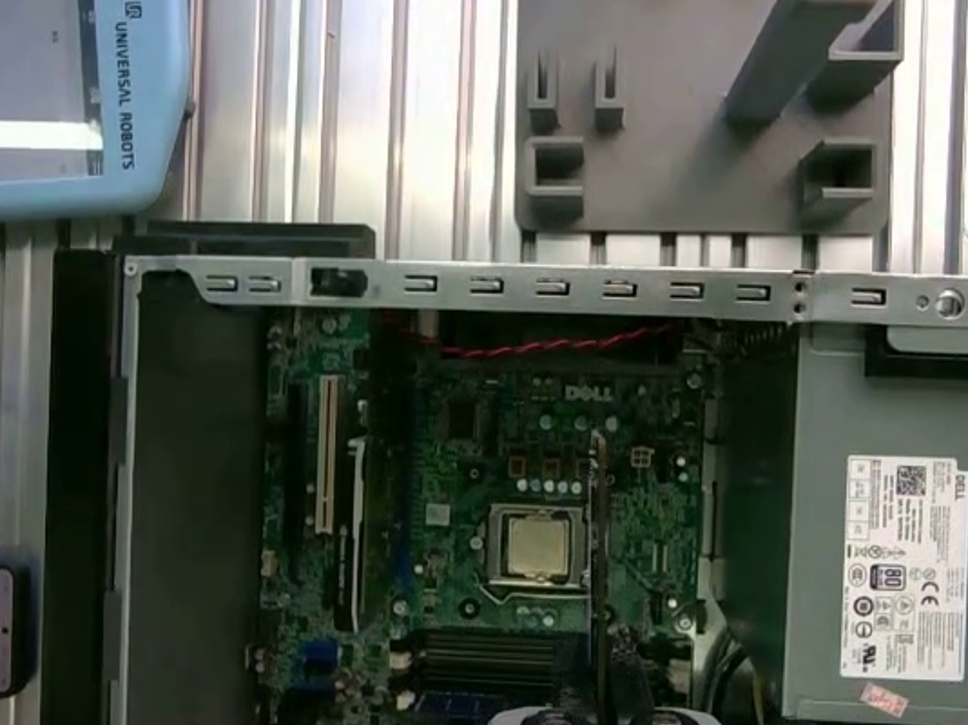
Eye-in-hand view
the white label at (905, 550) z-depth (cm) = 24.7
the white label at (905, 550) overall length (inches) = 3.0
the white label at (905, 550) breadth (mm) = 42
